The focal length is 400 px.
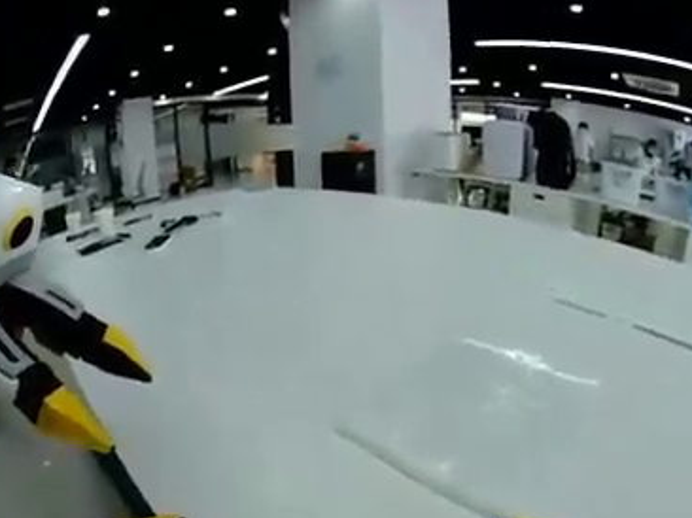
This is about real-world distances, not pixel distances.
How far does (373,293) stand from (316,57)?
3.203m

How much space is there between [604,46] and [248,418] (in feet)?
16.782

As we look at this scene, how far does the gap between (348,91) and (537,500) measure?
124.17 inches

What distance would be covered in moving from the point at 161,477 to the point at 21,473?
13.6cm

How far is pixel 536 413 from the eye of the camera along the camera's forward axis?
0.999 feet

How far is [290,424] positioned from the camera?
30.2 cm

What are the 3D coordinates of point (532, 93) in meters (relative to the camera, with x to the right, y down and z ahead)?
(2.967, -2.818, 5.639)

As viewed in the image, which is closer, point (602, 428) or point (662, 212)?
point (602, 428)

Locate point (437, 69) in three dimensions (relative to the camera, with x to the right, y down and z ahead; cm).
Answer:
(78.2, -168.7, 315.6)

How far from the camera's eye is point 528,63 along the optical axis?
5393mm

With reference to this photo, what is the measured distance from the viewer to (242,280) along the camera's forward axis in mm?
633

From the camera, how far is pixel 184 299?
569 millimetres

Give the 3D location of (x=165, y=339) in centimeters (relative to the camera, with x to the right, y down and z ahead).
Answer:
(-22.1, 9.2, 44.7)

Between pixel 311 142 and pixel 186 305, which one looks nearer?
pixel 186 305

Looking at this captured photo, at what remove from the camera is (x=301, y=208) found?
50.15 inches

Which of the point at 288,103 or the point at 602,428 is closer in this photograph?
the point at 602,428

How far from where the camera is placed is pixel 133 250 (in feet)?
2.908

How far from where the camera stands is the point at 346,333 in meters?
0.452

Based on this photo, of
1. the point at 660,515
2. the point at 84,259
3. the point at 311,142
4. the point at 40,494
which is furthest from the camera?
the point at 311,142

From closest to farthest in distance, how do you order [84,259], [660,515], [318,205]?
[660,515], [84,259], [318,205]

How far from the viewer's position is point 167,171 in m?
5.965

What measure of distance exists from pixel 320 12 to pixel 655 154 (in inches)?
201.15

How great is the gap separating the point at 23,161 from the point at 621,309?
6769 mm
